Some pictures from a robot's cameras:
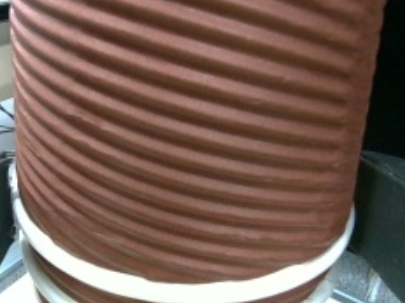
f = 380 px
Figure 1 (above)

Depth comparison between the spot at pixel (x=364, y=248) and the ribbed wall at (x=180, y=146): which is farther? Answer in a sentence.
The spot at pixel (x=364, y=248) is further.

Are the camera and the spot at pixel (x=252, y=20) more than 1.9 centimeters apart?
yes

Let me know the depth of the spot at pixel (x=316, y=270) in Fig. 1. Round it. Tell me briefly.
7 centimeters or so.

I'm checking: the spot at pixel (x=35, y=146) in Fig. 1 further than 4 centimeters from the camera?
yes

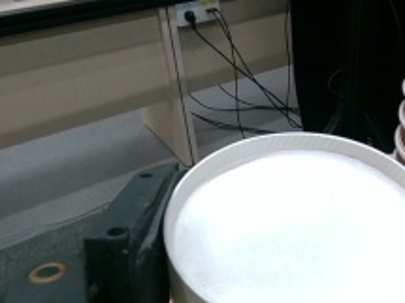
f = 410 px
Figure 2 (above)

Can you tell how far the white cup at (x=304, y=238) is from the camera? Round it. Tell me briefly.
Maybe 8 centimeters.

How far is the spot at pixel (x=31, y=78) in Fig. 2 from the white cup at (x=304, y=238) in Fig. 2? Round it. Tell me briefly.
approx 145 centimeters

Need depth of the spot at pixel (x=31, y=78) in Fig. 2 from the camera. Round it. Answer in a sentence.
That's 139 centimeters.

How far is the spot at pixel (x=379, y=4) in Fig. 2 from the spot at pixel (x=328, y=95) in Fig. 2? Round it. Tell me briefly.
About 35 centimeters apart.

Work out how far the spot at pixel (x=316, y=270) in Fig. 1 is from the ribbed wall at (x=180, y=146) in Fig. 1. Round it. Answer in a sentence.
I'd say 3 centimeters.

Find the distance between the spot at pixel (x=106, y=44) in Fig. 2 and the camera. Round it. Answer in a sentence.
The camera is 144 centimeters from the spot at pixel (x=106, y=44) in Fig. 2.

